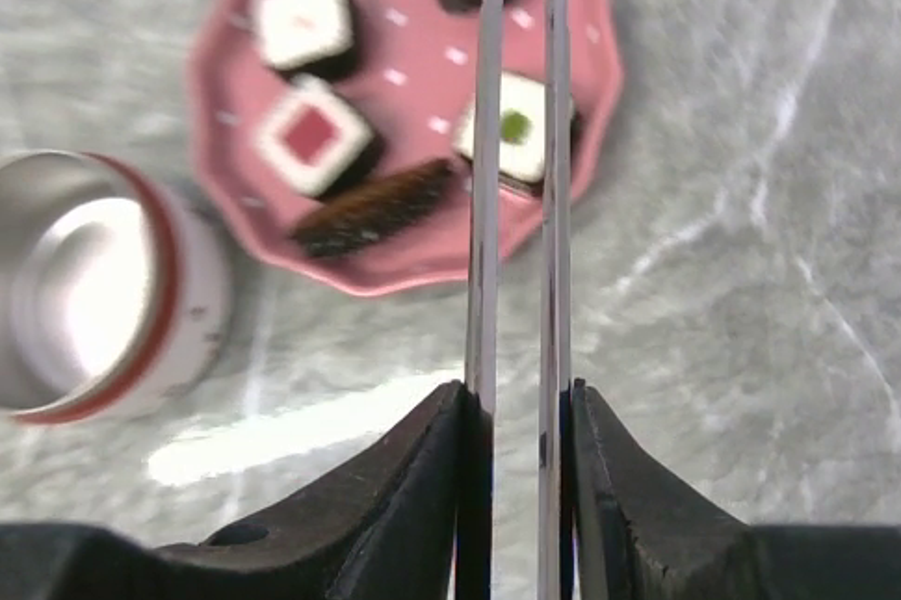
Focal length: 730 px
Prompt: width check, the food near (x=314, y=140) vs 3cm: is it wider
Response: Yep.

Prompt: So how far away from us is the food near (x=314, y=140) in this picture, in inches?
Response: 12.0in or so.

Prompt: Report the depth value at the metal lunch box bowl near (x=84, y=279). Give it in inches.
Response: 13.5in or so.

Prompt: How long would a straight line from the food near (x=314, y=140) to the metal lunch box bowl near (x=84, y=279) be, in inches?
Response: Just about 5.5in.

